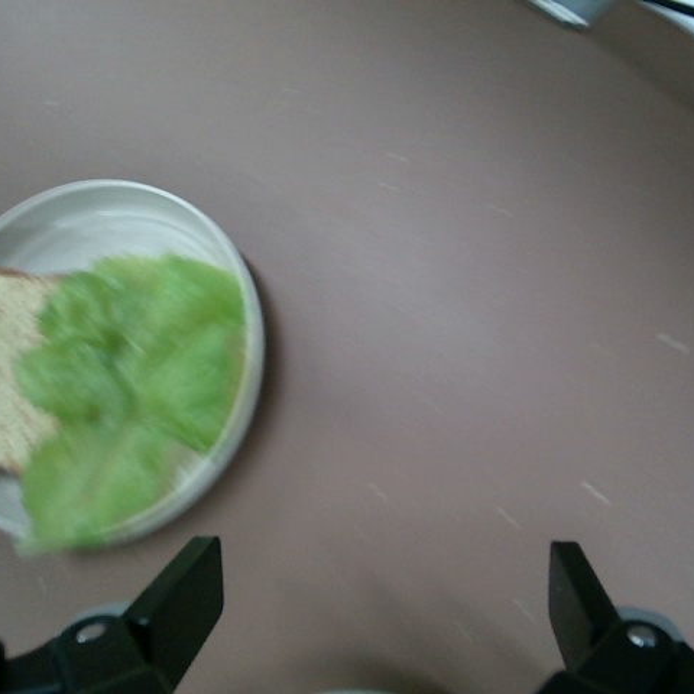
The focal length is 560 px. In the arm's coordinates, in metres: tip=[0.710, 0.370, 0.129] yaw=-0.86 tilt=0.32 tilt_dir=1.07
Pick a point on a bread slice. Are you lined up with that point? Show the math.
Bread slice: pixel (0, 300)
Where the gripper would land: (433, 509)
Gap right in the picture ≈ -0.234 m
Gap up in the picture ≈ 0.113 m
Picture right, in the arm's axes = (cos(yaw), sin(yaw)) = (cos(-0.86), sin(-0.86)) = (0.652, -0.758)
Picture up, in the arm's axes = (-sin(yaw), cos(yaw)) = (0.758, 0.652)
Move = gap right × picture right + gap up × picture up = -0.234 × (0.652, -0.758) + 0.113 × (0.758, 0.652) = (-0.067, 0.251) m
Goal = tip + move = (0.710, 0.370) + (-0.067, 0.251) = (0.643, 0.621) m
Distance to move = √((-0.067)² + 0.251²) = 0.260 m
Lined up (within 0.02 m)? 0.260 ≥ 0.02, so no
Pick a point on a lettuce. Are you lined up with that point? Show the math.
Lettuce: pixel (132, 367)
Where the gripper would land: (433, 509)
Gap right in the picture ≈ -0.159 m
Gap up in the picture ≈ 0.075 m
Picture right, in the arm's axes = (cos(yaw), sin(yaw)) = (cos(-0.86), sin(-0.86)) = (0.652, -0.758)
Picture up, in the arm's axes = (-sin(yaw), cos(yaw)) = (0.758, 0.652)
Move = gap right × picture right + gap up × picture up = -0.159 × (0.652, -0.758) + 0.075 × (0.758, 0.652) = (-0.047, 0.169) m
Goal = tip + move = (0.710, 0.370) + (-0.047, 0.169) = (0.663, 0.539) m
Distance to move = √((-0.047)² + 0.169²) = 0.175 m
Lined up (within 0.02 m)? 0.175 ≥ 0.02, so no
